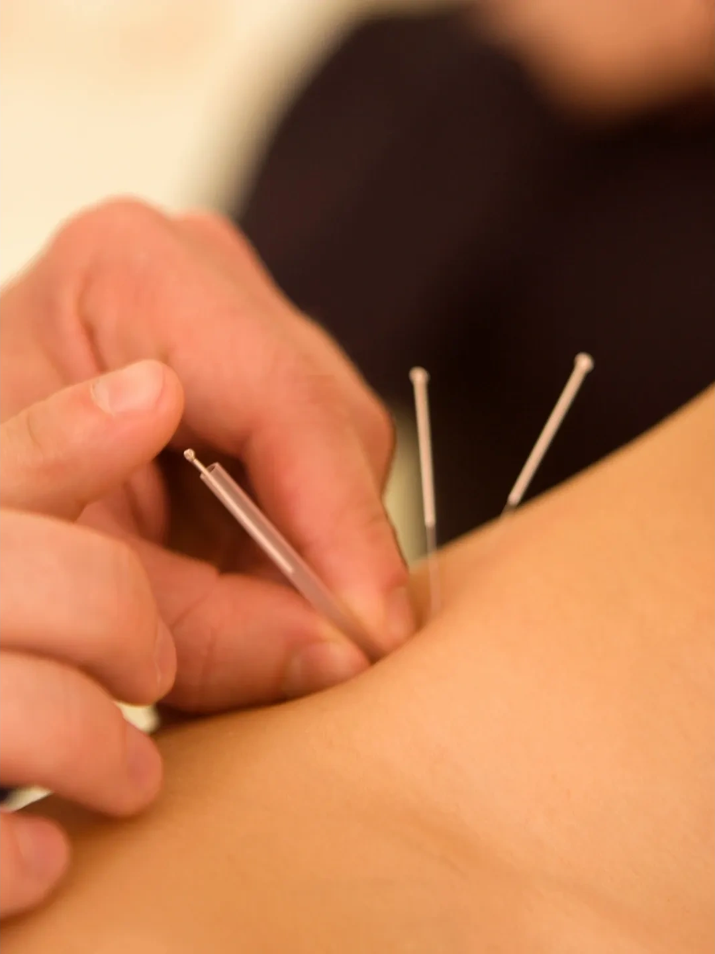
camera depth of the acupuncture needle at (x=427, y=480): 21 cm
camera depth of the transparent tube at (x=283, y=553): 18 cm
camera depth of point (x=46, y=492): 16 cm
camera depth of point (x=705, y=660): 17 cm
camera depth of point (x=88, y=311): 20 cm
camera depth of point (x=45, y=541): 15 cm
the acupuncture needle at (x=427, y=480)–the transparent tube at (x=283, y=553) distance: 4 cm
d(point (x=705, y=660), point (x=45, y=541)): 8 cm
